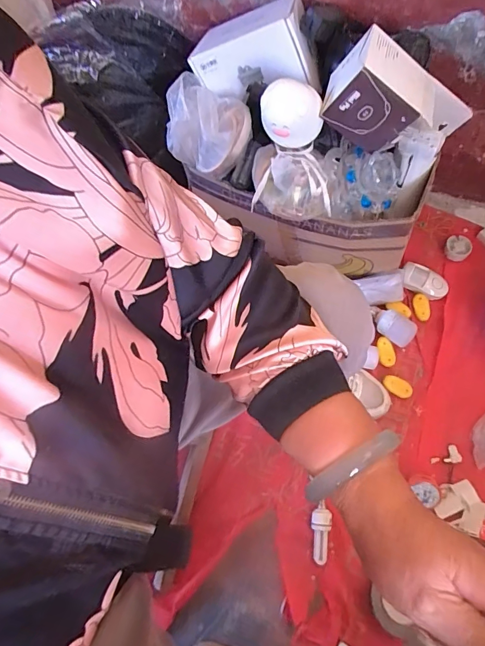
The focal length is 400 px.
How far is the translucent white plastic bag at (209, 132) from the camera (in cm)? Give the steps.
Edge pixels: (167, 91), (251, 138)
Real size ~ 16.0 cm
Size in pixels = sqrt((251 - 167)**2 + (138 - 91)**2) = 96 px
Distance = focal length * real size / size in pixels = 400 * 16.0 / 96 = 66.7 cm
